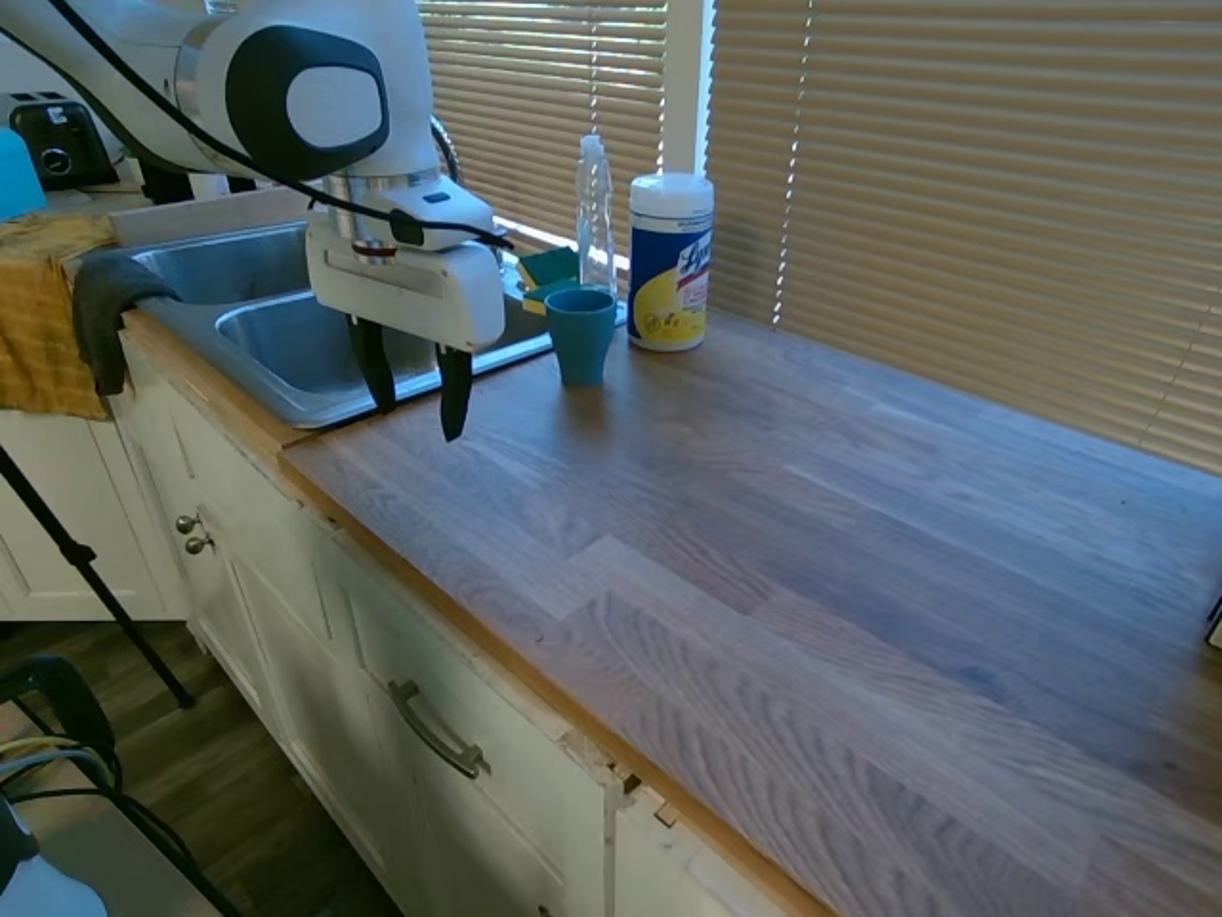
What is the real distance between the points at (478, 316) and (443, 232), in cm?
6.5
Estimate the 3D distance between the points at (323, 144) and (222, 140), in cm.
5.7
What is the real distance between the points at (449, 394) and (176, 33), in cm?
29.2
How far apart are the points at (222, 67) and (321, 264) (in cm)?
22.1
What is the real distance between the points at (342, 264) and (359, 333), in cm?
6.2
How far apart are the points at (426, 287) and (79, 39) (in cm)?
24.5
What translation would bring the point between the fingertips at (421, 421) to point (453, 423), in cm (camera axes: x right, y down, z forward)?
3.7, 0.3, -3.7
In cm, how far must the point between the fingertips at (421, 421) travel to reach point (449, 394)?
7.4
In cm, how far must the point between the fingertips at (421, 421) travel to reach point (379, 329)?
8.8
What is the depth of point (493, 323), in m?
0.569
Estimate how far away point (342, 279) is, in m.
0.624
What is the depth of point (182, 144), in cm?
46.7
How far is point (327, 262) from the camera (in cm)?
62.8
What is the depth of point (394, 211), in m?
0.528
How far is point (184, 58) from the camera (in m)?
0.434
